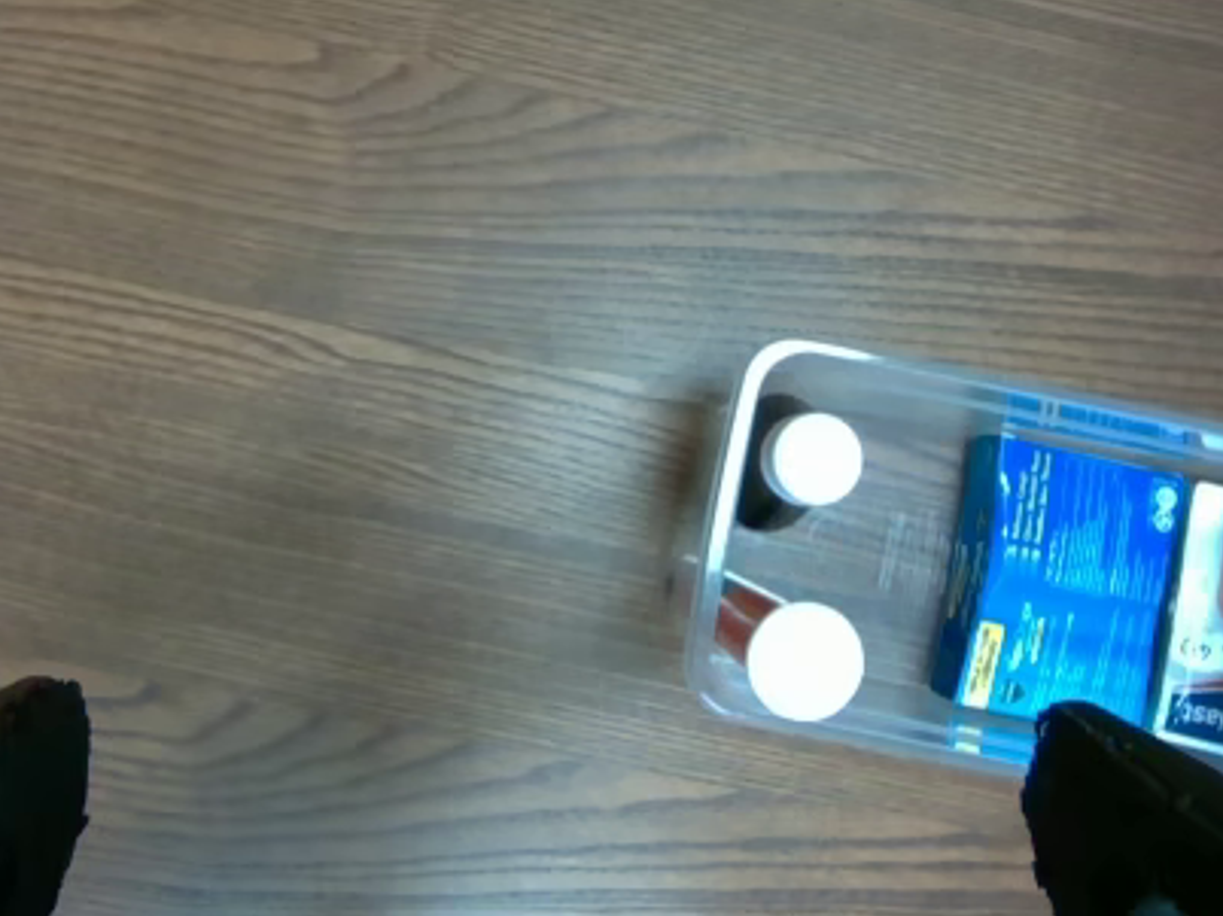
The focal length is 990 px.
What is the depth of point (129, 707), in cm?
40.7
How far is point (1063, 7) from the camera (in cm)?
46.6
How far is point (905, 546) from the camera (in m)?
0.43
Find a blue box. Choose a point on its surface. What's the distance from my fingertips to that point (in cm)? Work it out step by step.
Where the fingertips would meet: pixel (545, 738), depth ≈ 9.5 cm
Blue box: pixel (1069, 518), depth ≈ 40.7 cm
Forward = object depth − fingertip depth = 40.7 − 9.5 = 31.2 cm
Right of the fingertips ≈ 21.4 cm
Down from the fingertips ≈ 2.0 cm
Total distance = √(forward² + right² + down²) = √(31.2² + 21.4² + 2.0²) = 37.9 cm
